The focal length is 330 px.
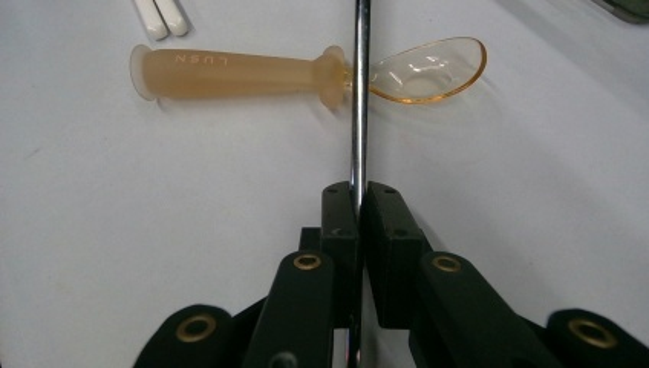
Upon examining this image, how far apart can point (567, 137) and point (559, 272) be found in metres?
0.050

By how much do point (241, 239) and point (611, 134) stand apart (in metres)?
0.138

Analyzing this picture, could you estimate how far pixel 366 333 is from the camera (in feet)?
0.279

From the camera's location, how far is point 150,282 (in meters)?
0.112

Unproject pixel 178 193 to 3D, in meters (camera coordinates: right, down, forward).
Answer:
(-0.054, 0.003, 0.123)

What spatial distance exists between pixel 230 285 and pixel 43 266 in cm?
6.9

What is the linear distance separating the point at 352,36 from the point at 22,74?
0.491ft

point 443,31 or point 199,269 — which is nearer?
point 199,269

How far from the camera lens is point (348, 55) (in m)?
0.141

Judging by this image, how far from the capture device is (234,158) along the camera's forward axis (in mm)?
127

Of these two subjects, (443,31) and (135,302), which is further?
(443,31)

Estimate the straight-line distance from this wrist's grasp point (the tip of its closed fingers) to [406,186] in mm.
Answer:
23

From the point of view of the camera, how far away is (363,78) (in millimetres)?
101

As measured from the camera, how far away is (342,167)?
12.1cm

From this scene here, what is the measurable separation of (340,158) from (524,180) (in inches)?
2.57

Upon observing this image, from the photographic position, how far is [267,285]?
0.109 m

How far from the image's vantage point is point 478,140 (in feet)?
0.403

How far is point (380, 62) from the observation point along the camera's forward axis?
0.449 ft

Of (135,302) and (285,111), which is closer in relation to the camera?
(135,302)

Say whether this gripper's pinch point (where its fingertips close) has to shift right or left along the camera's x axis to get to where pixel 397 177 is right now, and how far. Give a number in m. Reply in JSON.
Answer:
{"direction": "right", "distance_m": 0.017}

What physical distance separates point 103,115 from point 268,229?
0.088 meters

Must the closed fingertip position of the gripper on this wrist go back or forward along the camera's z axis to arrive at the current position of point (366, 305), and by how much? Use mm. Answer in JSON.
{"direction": "back", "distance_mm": 25}

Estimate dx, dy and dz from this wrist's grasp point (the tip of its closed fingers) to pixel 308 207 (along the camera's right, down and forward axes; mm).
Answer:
(-14, 0, 5)

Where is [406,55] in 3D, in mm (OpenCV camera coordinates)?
(34, -53, 137)

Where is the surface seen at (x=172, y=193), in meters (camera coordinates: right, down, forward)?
(-0.056, 0.003, 0.123)
